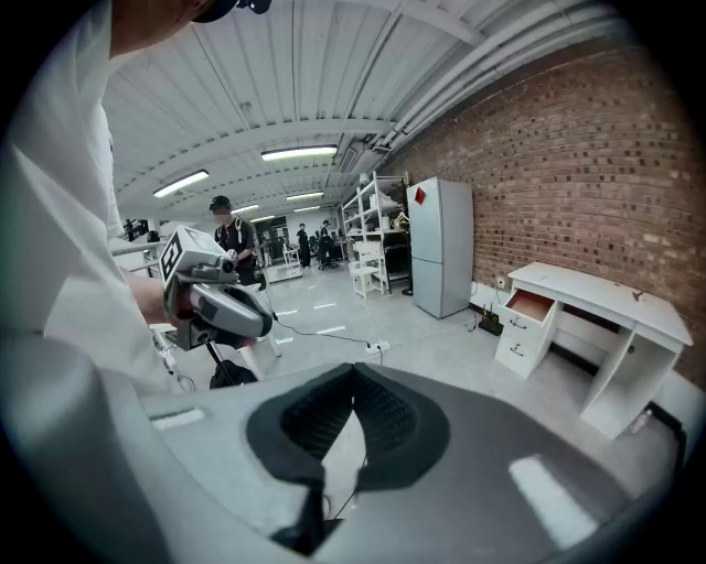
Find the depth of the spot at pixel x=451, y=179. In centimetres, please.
177.1 cm
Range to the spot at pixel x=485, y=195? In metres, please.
1.392 m
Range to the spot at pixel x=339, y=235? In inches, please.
202.3 in
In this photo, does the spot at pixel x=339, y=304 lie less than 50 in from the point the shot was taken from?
no
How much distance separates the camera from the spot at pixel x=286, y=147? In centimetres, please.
254.2 cm
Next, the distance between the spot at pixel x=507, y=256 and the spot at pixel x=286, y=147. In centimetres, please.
386.7 cm
